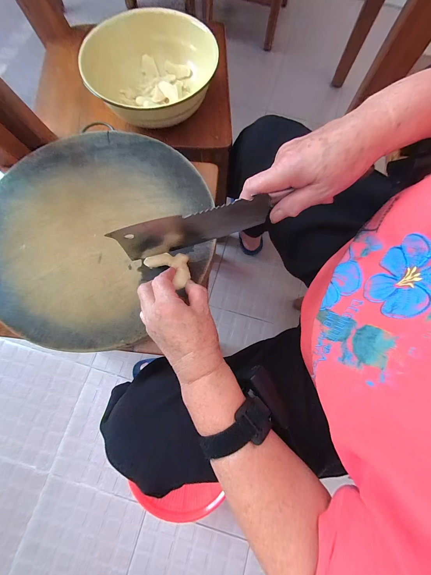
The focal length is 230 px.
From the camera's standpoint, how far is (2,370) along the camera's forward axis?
0.718 metres

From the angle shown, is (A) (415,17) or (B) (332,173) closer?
(B) (332,173)

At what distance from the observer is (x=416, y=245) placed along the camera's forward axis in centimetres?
19.9

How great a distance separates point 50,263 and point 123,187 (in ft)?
0.526

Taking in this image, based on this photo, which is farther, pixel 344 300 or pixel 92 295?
pixel 92 295

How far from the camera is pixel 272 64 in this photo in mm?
1184

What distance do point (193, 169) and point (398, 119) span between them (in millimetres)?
268

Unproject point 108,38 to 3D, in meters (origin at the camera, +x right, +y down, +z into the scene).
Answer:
(-0.194, -0.453, 0.417)

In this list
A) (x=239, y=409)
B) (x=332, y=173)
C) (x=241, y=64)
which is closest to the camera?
(x=332, y=173)

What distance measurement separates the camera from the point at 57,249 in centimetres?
34.5

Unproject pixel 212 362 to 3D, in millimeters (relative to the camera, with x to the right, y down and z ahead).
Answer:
(-3, 79, 240)

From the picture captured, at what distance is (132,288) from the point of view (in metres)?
0.329

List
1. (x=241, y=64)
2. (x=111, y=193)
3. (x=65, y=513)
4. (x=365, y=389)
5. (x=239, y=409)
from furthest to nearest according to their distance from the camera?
(x=241, y=64) > (x=65, y=513) > (x=111, y=193) > (x=239, y=409) > (x=365, y=389)

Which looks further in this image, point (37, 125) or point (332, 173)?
point (37, 125)

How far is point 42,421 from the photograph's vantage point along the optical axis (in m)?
0.693

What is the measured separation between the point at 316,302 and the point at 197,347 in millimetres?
186

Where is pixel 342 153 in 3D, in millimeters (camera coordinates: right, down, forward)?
(112, -118, 203)

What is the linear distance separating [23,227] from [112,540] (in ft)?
2.683

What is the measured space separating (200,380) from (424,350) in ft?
0.611

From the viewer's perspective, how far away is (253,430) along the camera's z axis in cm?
22.1

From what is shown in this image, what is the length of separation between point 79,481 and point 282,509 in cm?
72.1

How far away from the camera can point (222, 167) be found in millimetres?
480

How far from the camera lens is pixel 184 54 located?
45.3 cm
